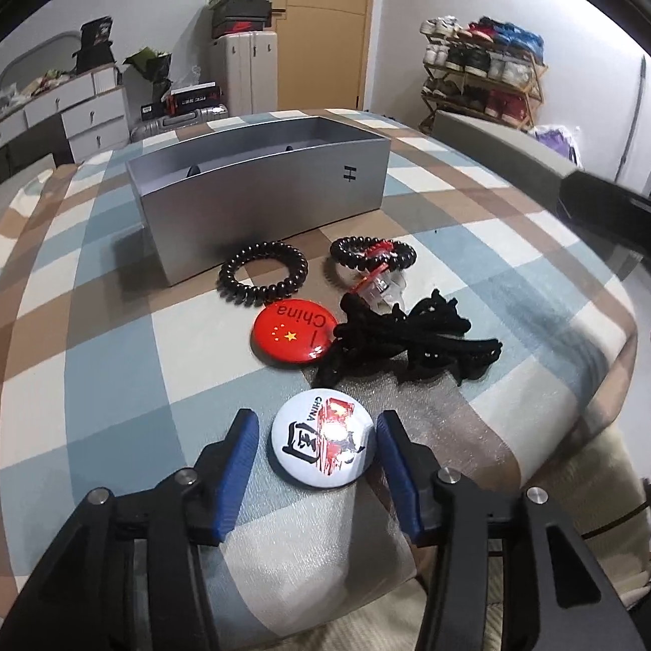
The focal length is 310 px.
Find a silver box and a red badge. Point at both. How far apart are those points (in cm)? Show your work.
Silver box: pixel (281, 179), depth ≈ 17.0 cm
Red badge: pixel (292, 331), depth ≈ 14.8 cm
Offset in the image plane ≈ 9.5 cm
Depth offset = 17.0 - 14.8 = 2.2 cm
Straight-line distance = sqrt(offset in the image plane^2 + depth offset^2) = sqrt(9.5^2 + 2.2^2) = 9.8 cm
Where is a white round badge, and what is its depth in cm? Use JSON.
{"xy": [323, 432], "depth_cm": 11.5}
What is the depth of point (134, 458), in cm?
11.2
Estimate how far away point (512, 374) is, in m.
0.147
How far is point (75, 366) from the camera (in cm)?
13.7
